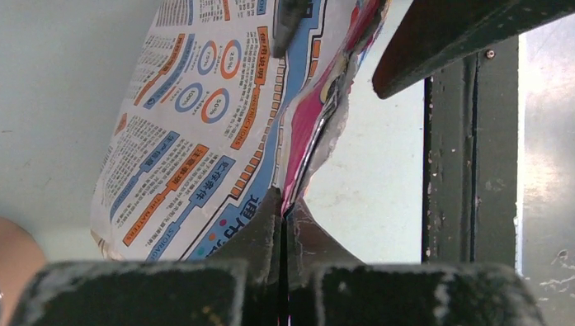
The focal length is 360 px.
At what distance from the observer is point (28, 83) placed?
372 mm

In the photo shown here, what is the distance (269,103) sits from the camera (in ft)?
0.60

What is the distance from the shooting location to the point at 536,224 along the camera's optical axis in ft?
1.47

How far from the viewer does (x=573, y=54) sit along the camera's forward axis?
0.45 meters

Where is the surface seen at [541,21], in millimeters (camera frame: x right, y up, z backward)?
(58, 32, -79)

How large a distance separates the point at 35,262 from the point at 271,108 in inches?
13.28

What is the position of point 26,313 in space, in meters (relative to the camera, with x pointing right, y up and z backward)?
(-0.023, -0.013, -0.032)

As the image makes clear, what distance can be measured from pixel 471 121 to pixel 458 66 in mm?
70

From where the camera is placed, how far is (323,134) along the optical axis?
0.412 feet

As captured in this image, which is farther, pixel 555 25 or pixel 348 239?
pixel 555 25

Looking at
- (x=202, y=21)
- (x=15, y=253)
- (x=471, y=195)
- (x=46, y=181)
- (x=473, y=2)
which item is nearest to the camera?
(x=473, y=2)

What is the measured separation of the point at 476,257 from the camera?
1.433 feet

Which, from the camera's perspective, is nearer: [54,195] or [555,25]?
[54,195]

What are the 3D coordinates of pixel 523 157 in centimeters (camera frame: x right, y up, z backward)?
(30.0, 0.7, -44.5)

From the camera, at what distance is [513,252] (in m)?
0.44

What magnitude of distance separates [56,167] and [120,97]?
0.326ft

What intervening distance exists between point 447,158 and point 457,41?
1.229ft

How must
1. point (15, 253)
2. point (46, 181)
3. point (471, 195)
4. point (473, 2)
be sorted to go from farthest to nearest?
point (471, 195), point (46, 181), point (15, 253), point (473, 2)

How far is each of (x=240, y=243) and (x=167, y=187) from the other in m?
0.13

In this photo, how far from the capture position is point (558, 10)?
0.07 m

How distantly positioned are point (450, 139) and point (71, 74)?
441 mm

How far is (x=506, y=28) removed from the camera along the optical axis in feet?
0.28
